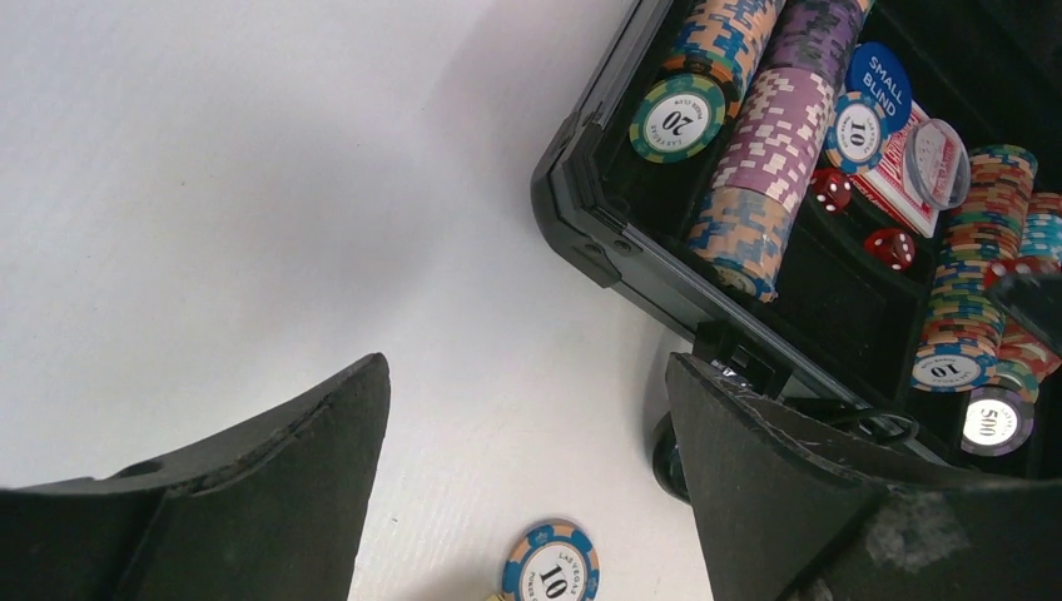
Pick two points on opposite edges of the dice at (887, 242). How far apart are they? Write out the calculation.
True span ≈ 2.2 cm
Endpoints: (874, 233), (911, 259)
Span in the image = √((911 − 874)² + (259 − 233)²) = 45 px
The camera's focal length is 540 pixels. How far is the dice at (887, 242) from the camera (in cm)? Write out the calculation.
Depth = focal length × true span / span in the image = 540 × 2.2 / 45 = 26.4 cm
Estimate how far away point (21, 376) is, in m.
0.147
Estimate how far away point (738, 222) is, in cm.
20.6
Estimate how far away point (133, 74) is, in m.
0.166
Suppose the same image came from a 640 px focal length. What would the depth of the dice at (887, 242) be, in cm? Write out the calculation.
Depth = focal length × true span / span in the image = 640 × 2.2 / 45 = 31.3 cm
